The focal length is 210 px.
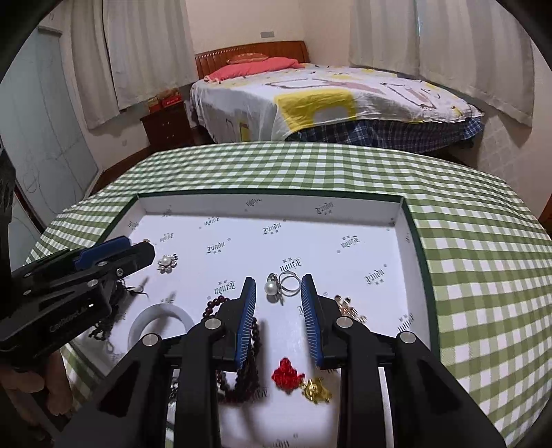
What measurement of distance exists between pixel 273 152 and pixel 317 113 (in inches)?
6.61

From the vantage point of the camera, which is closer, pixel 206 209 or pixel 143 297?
pixel 143 297

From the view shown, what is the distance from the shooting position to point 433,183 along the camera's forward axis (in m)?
0.265

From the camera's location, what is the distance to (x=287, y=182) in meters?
0.289

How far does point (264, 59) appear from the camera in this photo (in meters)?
1.582

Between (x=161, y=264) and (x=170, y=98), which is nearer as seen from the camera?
(x=161, y=264)

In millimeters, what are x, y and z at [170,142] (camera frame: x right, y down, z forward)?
(-1087, -885, 1795)

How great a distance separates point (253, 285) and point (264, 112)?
44.0 cm

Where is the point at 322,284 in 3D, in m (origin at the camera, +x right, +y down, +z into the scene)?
(0.034, 0.043, 0.163)

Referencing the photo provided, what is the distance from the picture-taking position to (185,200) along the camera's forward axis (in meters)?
0.235

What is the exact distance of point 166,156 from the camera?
1.555 ft

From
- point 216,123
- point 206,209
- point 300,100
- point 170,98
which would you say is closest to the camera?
point 206,209

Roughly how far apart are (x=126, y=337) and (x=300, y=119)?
489 millimetres

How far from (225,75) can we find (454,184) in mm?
1975

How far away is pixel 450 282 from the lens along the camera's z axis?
14.1cm

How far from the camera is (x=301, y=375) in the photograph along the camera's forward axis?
0.364 ft

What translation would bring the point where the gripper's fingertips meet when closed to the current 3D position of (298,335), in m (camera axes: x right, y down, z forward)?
(0.013, 0.037, 0.006)

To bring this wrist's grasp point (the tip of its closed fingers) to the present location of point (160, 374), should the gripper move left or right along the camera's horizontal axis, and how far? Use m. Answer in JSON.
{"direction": "left", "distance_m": 0.042}

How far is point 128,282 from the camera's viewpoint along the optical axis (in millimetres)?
182

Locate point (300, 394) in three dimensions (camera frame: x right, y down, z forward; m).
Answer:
(0.014, 0.105, 0.105)

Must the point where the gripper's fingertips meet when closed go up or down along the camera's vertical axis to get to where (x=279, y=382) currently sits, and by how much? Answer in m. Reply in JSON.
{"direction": "down", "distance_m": 0.052}

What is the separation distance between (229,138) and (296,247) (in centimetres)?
80.4

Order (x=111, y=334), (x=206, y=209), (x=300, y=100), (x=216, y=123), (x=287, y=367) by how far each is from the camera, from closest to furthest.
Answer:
(x=287, y=367) → (x=111, y=334) → (x=206, y=209) → (x=300, y=100) → (x=216, y=123)

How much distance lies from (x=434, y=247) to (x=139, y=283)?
11.98 inches

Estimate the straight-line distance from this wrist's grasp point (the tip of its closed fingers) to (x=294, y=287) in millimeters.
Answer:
37

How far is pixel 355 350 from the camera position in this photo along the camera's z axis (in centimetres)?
6.1

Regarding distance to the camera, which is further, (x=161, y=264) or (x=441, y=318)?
(x=161, y=264)
